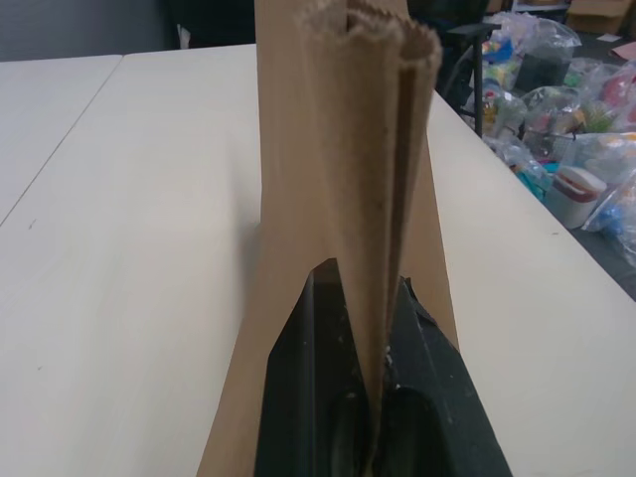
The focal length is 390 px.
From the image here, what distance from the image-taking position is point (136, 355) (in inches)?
8.09

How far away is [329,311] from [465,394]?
0.025 meters

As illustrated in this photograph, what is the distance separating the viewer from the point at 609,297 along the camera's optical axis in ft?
0.772

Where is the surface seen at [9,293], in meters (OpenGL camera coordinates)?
(-0.194, -0.037, -0.239)

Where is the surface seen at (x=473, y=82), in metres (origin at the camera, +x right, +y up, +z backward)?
(0.390, 0.388, -1.004)

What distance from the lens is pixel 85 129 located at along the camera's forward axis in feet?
1.349

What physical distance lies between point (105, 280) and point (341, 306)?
8.87 inches

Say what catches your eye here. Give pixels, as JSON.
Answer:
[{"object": "folded paper", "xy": [373, 199]}]

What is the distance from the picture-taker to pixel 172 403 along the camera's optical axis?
0.186 metres

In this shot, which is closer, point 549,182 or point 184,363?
point 184,363

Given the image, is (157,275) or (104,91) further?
(104,91)

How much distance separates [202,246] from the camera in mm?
264

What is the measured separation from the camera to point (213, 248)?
26.2 centimetres

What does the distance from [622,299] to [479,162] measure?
160 millimetres

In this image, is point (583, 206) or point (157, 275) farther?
point (583, 206)

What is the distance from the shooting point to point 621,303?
23.2 centimetres

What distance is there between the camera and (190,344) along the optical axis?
0.689 ft

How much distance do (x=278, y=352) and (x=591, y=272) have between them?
0.259 meters
